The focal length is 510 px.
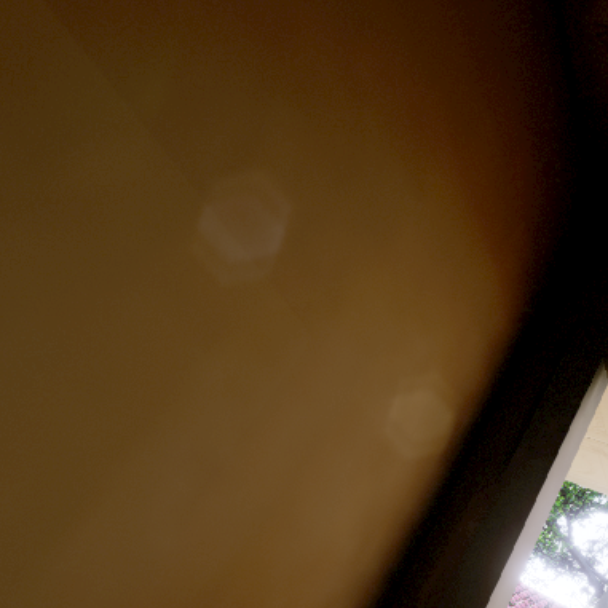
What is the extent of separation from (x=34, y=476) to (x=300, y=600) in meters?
0.74

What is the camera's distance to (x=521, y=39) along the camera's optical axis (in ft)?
4.85

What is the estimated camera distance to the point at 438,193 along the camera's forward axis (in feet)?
4.35

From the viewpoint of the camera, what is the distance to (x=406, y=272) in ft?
4.22

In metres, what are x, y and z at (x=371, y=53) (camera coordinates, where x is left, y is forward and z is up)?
(-0.15, 1.11, 0.53)

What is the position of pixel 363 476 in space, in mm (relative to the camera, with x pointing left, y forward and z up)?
(-158, 1292, -450)

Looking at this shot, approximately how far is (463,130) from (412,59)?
0.26 meters

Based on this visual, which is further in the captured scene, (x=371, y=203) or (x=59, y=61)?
(x=371, y=203)

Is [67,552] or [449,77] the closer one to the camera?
[67,552]

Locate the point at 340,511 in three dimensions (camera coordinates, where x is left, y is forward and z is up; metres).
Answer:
(-0.10, 1.25, -0.53)

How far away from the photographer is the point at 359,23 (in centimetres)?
107

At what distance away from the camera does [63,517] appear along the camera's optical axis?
817 mm

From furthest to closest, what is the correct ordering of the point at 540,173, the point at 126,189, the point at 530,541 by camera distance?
the point at 540,173 > the point at 530,541 > the point at 126,189

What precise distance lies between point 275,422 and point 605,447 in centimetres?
337

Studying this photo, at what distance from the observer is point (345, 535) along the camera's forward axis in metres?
1.28

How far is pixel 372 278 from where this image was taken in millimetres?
1208

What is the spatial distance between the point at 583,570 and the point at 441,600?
65.7 feet

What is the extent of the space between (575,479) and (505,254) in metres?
3.54

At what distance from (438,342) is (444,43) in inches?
29.9

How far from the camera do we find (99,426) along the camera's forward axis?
84 centimetres

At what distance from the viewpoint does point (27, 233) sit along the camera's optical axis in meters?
0.74

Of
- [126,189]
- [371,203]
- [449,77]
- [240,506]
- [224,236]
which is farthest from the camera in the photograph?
[449,77]
